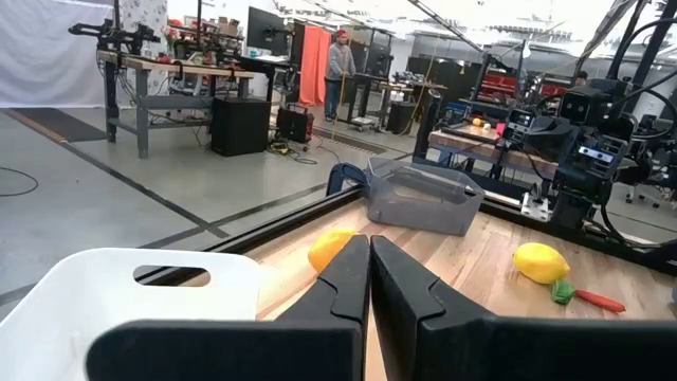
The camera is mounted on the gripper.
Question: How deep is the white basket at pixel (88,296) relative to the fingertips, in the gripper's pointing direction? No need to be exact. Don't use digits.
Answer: Twelve centimetres

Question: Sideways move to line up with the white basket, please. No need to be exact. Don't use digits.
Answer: Twenty centimetres left

